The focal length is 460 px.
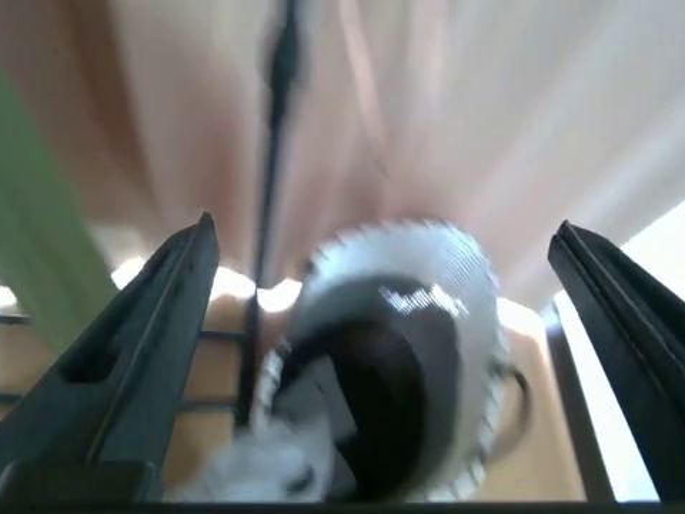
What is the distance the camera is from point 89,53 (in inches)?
22.00

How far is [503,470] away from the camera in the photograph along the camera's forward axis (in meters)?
1.011

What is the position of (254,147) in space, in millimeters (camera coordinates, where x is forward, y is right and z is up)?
(735, -137, 172)

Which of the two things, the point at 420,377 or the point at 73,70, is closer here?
the point at 73,70

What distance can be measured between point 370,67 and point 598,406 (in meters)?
0.934

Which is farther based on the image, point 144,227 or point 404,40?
point 144,227

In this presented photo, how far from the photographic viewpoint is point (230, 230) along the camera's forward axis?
916mm

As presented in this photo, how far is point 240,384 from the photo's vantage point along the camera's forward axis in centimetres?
94.8

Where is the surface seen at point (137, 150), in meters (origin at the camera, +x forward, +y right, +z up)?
(0.699, -0.306, 0.159)

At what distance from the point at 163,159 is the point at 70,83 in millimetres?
163

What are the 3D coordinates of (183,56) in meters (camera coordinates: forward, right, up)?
(0.577, -0.197, 0.249)

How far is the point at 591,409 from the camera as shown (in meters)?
1.084

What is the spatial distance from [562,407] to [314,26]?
3.351ft

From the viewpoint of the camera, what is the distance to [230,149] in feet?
2.388

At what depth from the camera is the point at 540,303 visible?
3.899 feet

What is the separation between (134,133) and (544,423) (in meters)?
1.047

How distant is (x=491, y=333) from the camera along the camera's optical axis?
2.360 ft

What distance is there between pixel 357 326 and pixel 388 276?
15.8 centimetres

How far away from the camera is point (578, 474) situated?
1.048 m
